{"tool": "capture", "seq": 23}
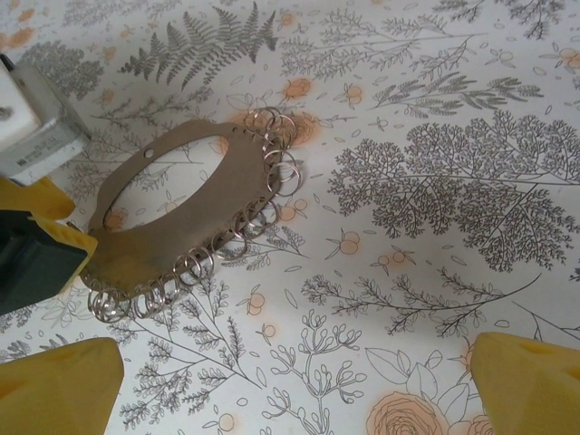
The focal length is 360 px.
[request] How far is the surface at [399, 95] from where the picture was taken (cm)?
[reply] Roughly 25.6 centimetres
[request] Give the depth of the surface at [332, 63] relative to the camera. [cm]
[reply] Roughly 28.2 centimetres
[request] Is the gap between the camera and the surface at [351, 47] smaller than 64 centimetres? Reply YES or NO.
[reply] YES
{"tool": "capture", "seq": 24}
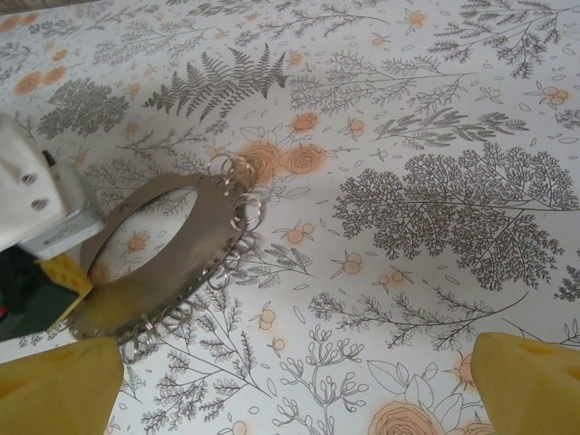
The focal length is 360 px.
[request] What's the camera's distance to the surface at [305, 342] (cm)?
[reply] Roughly 22.8 centimetres
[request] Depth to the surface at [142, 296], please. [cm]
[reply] Roughly 27.3 centimetres
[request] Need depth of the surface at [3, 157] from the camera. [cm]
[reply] Roughly 18.0 centimetres
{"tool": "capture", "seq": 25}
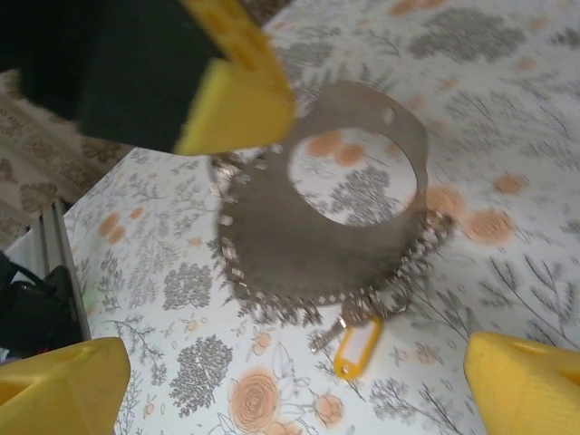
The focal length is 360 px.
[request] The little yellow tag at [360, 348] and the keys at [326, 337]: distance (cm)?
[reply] Roughly 2.7 centimetres
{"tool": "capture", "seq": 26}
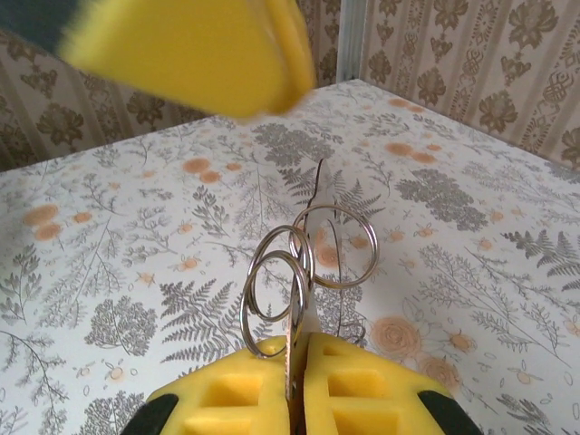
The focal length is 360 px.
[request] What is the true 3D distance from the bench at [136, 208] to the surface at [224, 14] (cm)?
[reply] Roughly 42.0 centimetres
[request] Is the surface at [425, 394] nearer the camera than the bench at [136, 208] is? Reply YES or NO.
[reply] YES
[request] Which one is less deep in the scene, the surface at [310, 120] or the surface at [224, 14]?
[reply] The surface at [224, 14]
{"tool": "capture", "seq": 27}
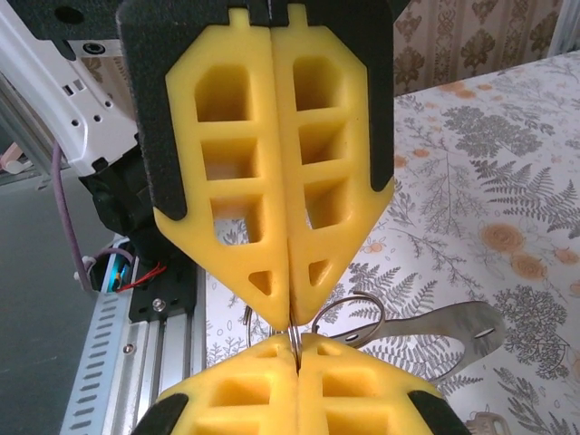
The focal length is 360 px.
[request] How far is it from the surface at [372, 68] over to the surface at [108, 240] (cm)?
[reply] Roughly 50.2 centimetres
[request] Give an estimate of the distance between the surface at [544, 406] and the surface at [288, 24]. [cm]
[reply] Roughly 31.7 centimetres
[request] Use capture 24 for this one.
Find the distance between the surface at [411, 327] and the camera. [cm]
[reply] Roughly 21.7 centimetres
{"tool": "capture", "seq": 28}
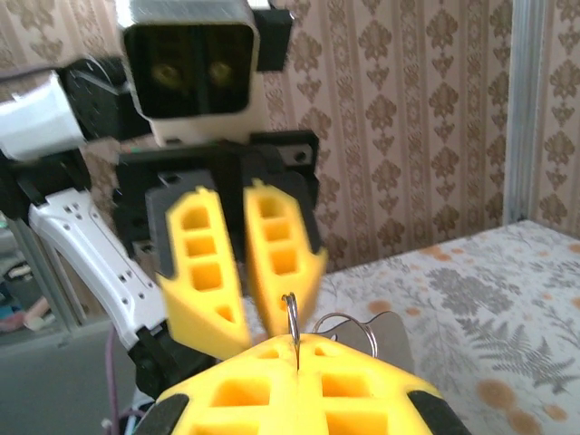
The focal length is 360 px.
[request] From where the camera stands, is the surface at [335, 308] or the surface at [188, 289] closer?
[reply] The surface at [188, 289]
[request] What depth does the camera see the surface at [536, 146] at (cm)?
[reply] Roughly 77.8 centimetres
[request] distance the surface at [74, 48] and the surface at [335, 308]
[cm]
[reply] Roughly 61.9 centimetres
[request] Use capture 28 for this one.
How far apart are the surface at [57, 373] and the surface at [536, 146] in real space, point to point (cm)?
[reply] Roughly 104.4 centimetres
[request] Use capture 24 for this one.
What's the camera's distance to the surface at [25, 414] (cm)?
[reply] Roughly 6.2 centimetres
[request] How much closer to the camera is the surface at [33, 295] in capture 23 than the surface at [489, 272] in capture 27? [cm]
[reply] 14.2 centimetres
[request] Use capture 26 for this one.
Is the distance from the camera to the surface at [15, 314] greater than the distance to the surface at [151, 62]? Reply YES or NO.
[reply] YES
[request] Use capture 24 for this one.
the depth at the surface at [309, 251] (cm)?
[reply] Roughly 25.5 centimetres
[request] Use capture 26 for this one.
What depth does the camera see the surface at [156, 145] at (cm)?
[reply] Roughly 56.3 centimetres
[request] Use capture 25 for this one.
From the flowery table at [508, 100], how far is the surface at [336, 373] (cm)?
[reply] Roughly 26.1 centimetres
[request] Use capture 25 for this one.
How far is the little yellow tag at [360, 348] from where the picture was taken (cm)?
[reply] Roughly 23.7 centimetres
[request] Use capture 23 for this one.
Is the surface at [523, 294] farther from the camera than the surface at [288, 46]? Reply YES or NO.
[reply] NO
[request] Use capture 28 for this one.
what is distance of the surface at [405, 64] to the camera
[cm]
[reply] Roughly 70.0 centimetres
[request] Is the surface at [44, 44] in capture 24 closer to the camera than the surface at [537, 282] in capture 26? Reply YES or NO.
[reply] NO
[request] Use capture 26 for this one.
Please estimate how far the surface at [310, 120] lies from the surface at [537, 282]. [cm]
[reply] Roughly 42.2 centimetres
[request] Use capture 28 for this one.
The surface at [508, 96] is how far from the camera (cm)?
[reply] Roughly 76.7 centimetres
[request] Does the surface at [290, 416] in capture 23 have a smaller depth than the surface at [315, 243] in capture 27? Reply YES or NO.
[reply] NO
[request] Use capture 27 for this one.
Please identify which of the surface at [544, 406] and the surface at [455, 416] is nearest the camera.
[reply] The surface at [455, 416]
